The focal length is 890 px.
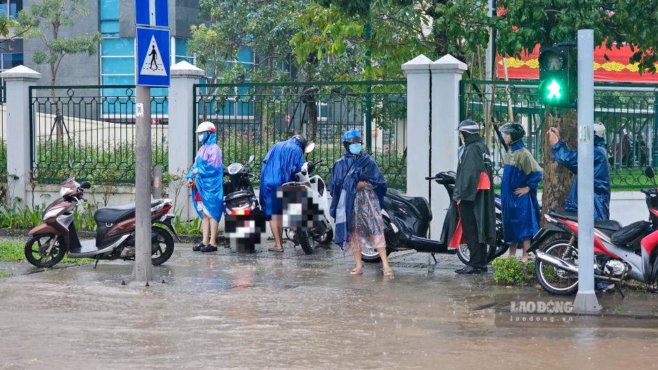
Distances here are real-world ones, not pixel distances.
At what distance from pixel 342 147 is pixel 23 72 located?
5838 mm

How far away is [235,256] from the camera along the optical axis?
12.3 meters

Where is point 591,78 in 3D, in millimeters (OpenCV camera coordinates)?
(2454, -994, 8300)

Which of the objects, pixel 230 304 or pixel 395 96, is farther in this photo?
pixel 395 96

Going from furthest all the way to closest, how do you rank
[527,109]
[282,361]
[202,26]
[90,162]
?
[202,26] → [90,162] → [527,109] → [282,361]

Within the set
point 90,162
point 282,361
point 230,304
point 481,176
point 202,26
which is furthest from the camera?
point 202,26

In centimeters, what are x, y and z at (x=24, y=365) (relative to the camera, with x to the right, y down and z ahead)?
(-219, 130, 641)

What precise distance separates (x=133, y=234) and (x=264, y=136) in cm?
357

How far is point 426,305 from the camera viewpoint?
8.71 meters

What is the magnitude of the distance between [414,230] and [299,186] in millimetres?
1873

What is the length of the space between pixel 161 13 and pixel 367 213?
329 cm

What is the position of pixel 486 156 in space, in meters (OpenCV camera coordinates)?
(1.88, -0.35, 10.60)

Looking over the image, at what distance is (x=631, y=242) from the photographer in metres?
8.88

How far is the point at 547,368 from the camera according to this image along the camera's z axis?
6271 mm

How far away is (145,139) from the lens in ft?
32.4

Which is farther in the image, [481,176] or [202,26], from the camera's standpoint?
[202,26]

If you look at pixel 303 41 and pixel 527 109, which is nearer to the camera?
pixel 527 109

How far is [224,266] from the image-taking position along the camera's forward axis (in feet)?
37.3

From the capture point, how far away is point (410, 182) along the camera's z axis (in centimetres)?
1261

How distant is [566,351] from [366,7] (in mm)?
6304

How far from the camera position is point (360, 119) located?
1349 cm

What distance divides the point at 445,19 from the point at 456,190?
4197 mm

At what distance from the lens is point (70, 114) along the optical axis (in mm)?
15438
